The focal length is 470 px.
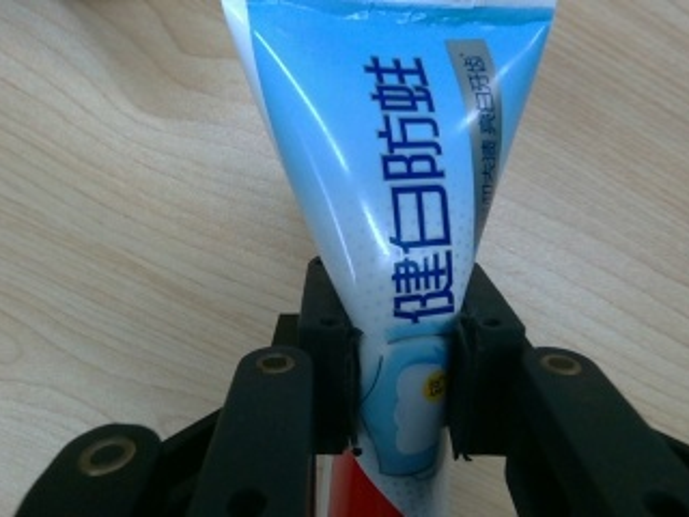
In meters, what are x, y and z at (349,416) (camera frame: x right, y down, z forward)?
(0.001, 0.028, 0.082)

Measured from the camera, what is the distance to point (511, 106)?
7.7cm

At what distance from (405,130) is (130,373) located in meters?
0.134

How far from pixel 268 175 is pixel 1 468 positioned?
135 millimetres

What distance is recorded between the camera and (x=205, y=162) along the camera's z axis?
0.161m

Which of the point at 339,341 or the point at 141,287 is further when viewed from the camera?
the point at 141,287

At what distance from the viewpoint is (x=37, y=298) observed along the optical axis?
0.523 feet

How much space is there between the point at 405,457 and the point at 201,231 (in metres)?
0.107

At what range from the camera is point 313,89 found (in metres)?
0.072

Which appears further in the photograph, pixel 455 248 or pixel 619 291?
pixel 619 291

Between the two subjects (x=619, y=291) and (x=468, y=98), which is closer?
(x=468, y=98)

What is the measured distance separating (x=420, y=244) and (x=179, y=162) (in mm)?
114

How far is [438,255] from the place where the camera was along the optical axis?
0.251ft

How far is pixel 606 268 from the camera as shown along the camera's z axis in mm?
164

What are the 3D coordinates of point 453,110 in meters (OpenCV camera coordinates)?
(0.017, -0.023, 0.074)

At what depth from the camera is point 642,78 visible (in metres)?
0.165

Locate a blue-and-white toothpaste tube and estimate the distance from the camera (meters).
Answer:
(399, 203), 0.074 meters

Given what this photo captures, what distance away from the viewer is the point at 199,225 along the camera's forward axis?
16.1cm
